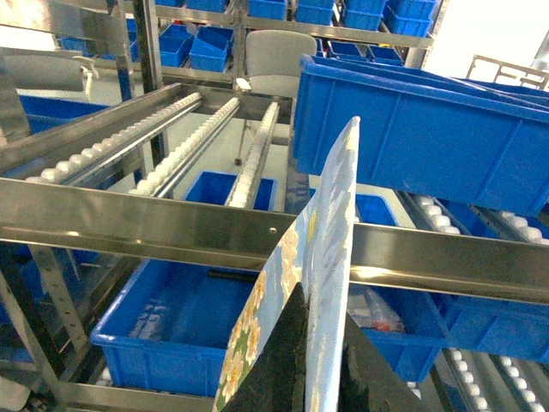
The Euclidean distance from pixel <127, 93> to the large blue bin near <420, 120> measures 39.8 inches.
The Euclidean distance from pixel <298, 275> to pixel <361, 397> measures 2.6 inches.
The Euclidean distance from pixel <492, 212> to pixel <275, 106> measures 31.7 inches.
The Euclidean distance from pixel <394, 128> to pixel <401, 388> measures 20.8 inches.
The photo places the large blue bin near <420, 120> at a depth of 20.9 inches.
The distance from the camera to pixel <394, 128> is 21.2 inches.
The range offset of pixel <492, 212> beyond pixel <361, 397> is 22.7 inches.
